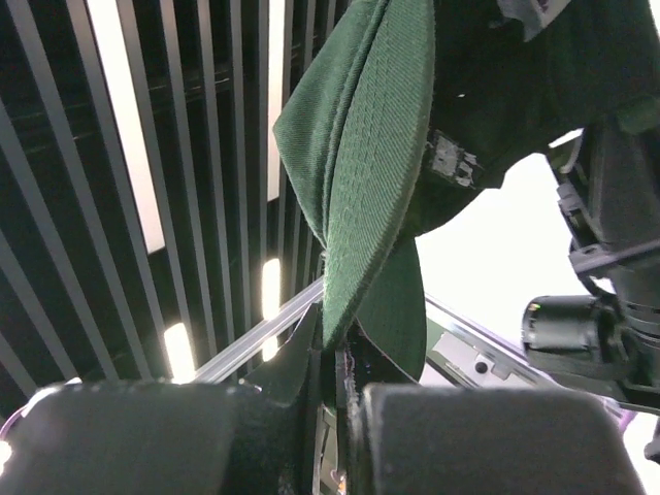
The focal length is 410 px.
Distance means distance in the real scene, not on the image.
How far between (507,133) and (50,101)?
61.63 inches

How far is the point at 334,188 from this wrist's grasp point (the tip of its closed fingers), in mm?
47

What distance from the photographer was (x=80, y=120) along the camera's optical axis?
1439 millimetres

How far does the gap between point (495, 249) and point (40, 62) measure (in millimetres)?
1428

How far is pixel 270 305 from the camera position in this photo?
2962 millimetres

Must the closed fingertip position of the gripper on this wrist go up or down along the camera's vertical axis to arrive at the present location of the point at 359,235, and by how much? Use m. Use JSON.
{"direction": "up", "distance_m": 0.023}

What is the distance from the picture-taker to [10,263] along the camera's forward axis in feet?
4.677

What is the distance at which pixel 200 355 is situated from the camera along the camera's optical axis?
2.618 metres

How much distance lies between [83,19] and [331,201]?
155.7cm

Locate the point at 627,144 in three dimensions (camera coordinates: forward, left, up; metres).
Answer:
(0.165, -0.121, 0.044)

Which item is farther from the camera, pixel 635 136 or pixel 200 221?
pixel 200 221

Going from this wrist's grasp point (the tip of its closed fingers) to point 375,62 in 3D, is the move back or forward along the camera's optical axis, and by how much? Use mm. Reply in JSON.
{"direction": "back", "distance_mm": 41}

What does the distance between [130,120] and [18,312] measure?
0.865 meters

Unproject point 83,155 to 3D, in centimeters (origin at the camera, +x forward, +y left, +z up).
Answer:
(149.9, 94.1, 36.4)

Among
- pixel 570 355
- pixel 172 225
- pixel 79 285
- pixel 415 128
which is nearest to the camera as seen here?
pixel 415 128

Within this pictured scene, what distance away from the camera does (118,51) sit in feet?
4.534

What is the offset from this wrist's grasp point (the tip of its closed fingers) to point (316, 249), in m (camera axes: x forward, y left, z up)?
(3.026, 0.138, 0.043)

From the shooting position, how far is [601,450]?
0.030 meters

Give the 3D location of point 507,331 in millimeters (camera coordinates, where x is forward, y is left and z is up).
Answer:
(759, -329, -150)

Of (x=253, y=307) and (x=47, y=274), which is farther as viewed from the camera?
(x=253, y=307)

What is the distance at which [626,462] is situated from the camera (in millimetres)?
30

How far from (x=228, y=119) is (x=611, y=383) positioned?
197.4 cm

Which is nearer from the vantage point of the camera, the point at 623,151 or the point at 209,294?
the point at 623,151

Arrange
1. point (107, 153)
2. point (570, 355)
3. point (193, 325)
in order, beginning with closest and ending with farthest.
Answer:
point (570, 355) → point (107, 153) → point (193, 325)

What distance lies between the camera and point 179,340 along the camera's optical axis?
2306 mm

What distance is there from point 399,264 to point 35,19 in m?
1.583

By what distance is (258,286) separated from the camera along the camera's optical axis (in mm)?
2785
